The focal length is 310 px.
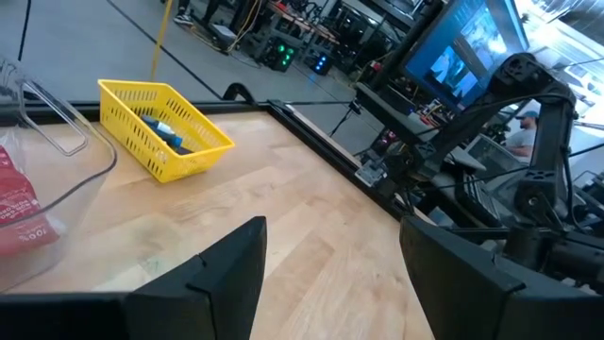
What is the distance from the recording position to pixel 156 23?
341.5 centimetres

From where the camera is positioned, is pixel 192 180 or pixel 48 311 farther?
pixel 192 180

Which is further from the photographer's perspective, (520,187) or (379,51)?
(379,51)

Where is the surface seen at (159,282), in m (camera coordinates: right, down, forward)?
(-0.030, 0.022, 0.062)

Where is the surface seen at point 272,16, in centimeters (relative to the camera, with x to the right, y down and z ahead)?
(-46.9, -227.7, 441.5)

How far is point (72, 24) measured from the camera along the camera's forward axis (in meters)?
2.306

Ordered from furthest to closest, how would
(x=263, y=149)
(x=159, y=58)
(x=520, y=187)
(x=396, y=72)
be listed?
(x=159, y=58) → (x=396, y=72) → (x=263, y=149) → (x=520, y=187)

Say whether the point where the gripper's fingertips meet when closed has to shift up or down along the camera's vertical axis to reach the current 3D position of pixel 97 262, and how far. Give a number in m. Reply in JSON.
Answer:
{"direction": "down", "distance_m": 0.059}

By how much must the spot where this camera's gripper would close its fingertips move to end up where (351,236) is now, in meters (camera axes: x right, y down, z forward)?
(0.073, 0.093, 0.433)

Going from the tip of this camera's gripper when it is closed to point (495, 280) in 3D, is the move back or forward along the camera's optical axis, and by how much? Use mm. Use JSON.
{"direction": "back", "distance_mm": 47}

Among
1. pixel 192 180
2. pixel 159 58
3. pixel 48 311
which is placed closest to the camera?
pixel 48 311

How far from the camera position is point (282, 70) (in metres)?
4.940

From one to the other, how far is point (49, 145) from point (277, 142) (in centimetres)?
44.3

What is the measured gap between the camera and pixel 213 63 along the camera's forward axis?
3459mm

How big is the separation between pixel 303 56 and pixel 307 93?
97.5cm

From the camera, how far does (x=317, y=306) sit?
0.369 meters

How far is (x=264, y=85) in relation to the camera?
3.916 meters

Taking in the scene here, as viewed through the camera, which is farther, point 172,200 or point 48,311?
point 172,200

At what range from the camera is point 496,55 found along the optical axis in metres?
1.300

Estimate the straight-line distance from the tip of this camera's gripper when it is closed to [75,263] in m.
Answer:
0.255

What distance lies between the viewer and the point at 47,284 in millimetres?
232

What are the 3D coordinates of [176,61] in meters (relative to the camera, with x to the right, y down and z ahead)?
(-1.239, -1.075, 2.929)

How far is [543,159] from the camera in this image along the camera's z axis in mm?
493

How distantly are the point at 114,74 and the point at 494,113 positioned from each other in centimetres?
234.2

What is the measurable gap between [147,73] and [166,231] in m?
2.482

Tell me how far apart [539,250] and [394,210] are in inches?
11.89

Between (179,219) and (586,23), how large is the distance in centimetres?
521.6
